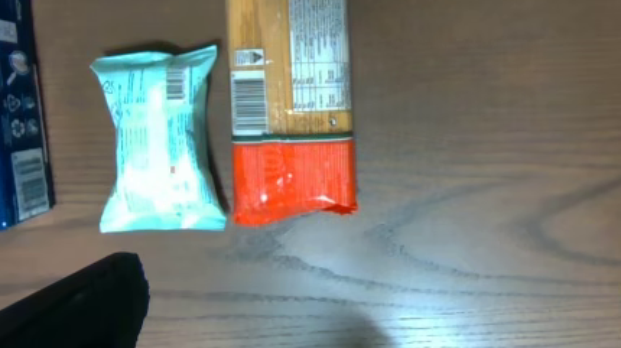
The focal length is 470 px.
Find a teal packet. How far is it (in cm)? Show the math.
Pixel: (153, 83)
Endpoints: (153, 52), (163, 228)
Size in pixels = √((163 - 153)² + (228 - 52)²) = 176 px
True size ≈ 12.2 cm
Distance = focal length × true size / size in pixels = 470 × 12.2 / 176 = 32.6 cm
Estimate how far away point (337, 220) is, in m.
0.351
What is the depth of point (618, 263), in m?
0.357
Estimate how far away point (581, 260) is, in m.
0.357
